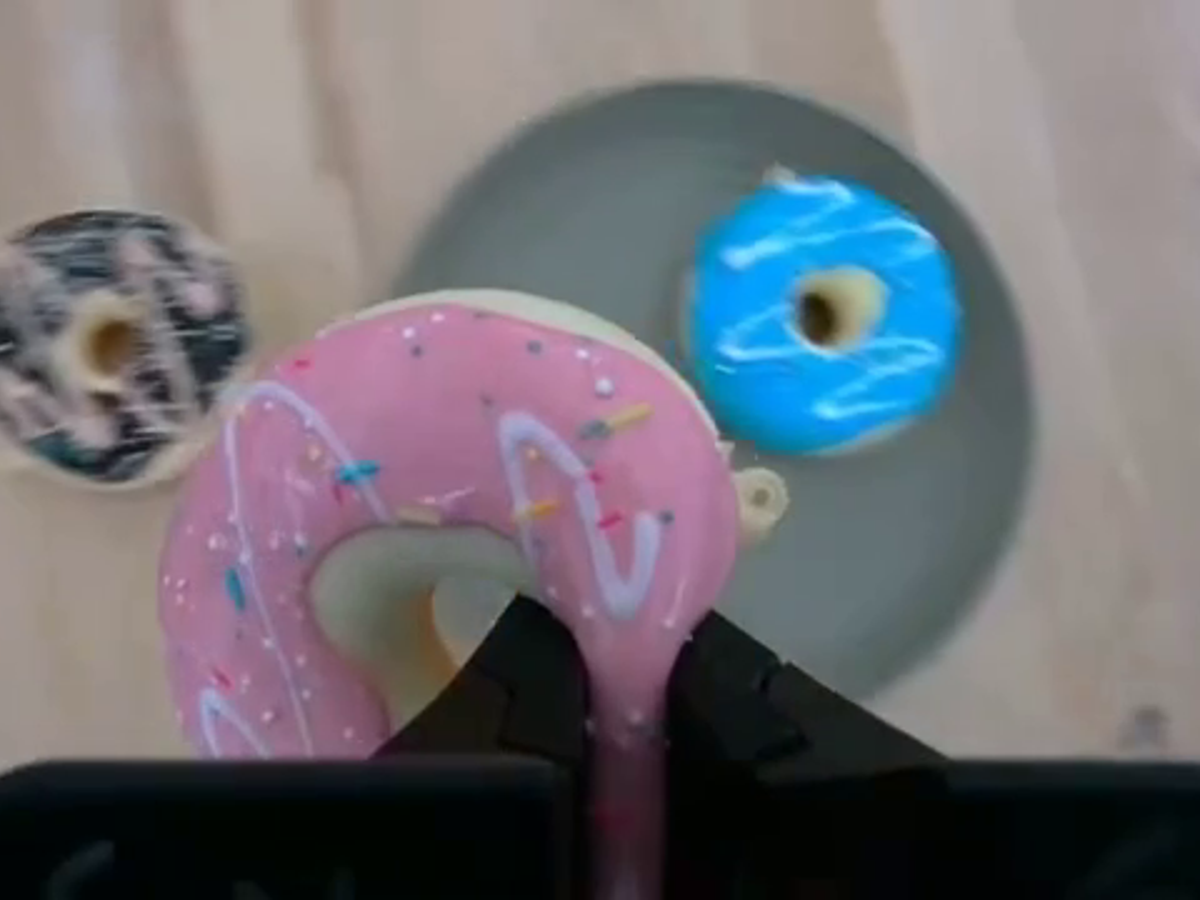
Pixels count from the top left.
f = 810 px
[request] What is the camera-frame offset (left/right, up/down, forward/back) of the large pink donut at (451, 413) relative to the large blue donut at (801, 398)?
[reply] 8.9 centimeters left / 1.2 centimeters down / 14.8 centimeters back
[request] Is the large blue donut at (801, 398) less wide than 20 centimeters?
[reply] yes
